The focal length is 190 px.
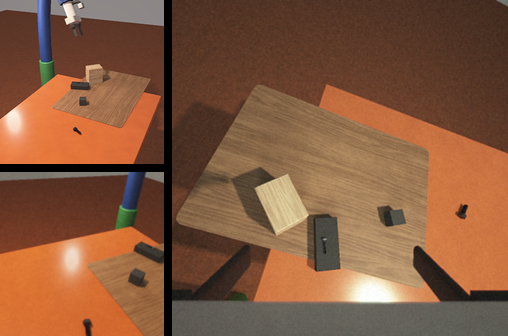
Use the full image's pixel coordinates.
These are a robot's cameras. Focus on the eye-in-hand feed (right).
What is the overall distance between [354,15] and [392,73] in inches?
32.65

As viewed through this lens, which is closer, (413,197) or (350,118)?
(413,197)

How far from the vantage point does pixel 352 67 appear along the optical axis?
1764 mm

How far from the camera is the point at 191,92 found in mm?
1241

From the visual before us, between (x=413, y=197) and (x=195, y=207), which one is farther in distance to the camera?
(x=413, y=197)

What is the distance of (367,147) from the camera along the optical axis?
464 mm

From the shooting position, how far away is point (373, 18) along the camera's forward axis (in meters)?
2.156

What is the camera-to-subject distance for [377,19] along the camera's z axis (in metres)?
2.174

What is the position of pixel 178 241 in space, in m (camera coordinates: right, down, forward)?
(-0.826, 0.377, 0.935)

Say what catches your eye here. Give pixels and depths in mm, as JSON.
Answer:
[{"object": "box", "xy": [331, 235], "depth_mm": 342}, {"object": "block", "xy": [281, 203], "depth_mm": 279}, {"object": "bolt", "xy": [463, 212], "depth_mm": 461}]

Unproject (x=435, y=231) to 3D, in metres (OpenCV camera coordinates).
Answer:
(0.216, 0.145, 0.434)

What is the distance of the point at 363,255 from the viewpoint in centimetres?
36.7

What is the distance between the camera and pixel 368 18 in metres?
2.134

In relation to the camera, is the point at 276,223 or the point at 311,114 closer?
the point at 276,223

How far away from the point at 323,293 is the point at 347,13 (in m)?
2.561

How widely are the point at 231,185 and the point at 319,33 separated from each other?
1974 millimetres

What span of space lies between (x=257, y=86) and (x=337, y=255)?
40.9 cm

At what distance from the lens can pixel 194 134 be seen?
1.149 meters
